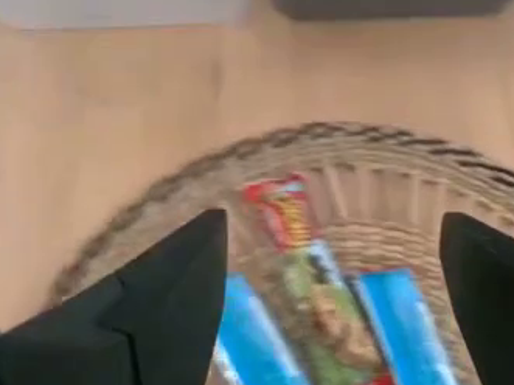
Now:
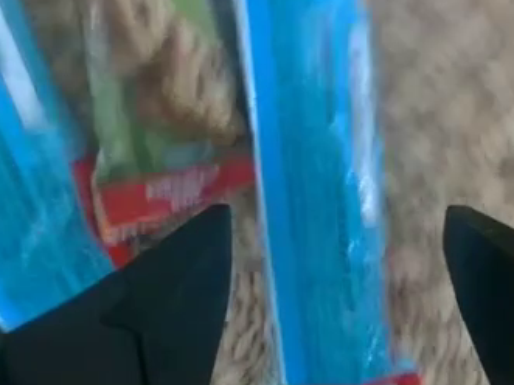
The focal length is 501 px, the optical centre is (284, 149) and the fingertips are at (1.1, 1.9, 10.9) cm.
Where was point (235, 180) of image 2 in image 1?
out of view
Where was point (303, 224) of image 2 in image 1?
out of view
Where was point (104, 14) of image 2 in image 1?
[310, 319]
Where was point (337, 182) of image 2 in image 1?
[433, 373]
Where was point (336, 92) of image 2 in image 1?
[419, 330]
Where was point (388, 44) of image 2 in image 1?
[433, 304]
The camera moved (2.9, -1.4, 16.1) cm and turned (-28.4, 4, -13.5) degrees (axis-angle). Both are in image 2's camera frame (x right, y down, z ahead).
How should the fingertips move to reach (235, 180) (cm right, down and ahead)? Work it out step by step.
In image 1: out of view, so can't triangulate
Estimated depth ≈ 11.7 cm
Right of the camera = (x - centre x) × depth / focal length = (235 - 284) × 11.7 / 501 = -1.1 cm
Down from the camera = (y - centre y) × depth / focal length = (180 - 149) × 11.7 / 501 = 0.7 cm
Offset = (right, down, depth) - fingertips = (-1.1, 0.7, 11.7) - (1.1, 1.9, 10.9) = (-2.2, -1.2, 0.8) cm
Between the fingers? maybe
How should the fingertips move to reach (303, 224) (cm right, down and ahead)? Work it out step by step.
In image 1: out of view, so can't triangulate
Estimated depth ≈ 11.6 cm
Right of the camera = (x - centre x) × depth / focal length = (303 - 284) × 11.6 / 501 = 0.4 cm
Down from the camera = (y - centre y) × depth / focal length = (224 - 149) × 11.6 / 501 = 1.7 cm
Offset = (right, down, depth) - fingertips = (0.4, 1.7, 11.6) - (1.1, 1.9, 10.9) = (-0.7, -0.2, 0.7) cm
Between the fingers? maybe
